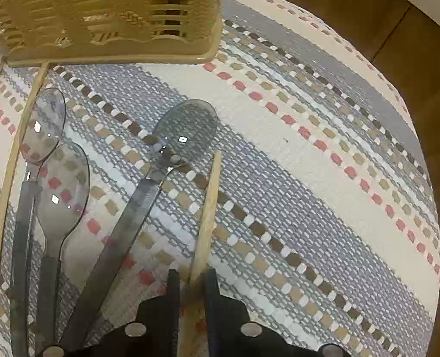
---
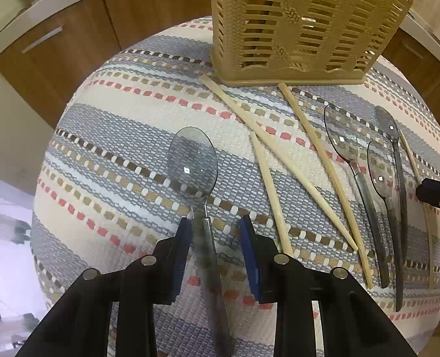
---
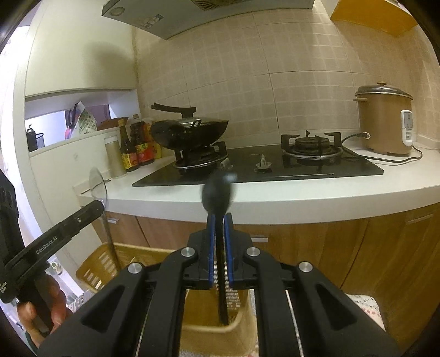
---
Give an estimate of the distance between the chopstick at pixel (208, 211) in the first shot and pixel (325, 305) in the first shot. Best guess: 8.4 centimeters.
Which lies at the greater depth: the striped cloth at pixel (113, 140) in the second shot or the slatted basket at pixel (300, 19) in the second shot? the striped cloth
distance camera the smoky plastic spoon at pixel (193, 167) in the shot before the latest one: Somewhere near 14.5 centimeters.
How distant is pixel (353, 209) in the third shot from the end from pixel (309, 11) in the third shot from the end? Somewhere around 32.4 centimeters.
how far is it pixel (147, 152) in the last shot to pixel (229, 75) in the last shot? They're about 60.3 centimeters apart.
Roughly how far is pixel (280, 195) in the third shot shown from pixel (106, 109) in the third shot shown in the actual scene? It comes to 137.3 centimeters.
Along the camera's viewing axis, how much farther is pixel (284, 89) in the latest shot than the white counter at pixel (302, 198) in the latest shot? Around 43.5 centimeters, I think.
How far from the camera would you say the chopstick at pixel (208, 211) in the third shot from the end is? About 13.8 centimeters.
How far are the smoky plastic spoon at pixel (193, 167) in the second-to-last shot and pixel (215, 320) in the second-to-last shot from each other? I get 11.0 centimeters.
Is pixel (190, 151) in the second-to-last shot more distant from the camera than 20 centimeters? No
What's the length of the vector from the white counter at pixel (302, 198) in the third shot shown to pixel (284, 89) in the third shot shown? It's about 65.9 centimeters.
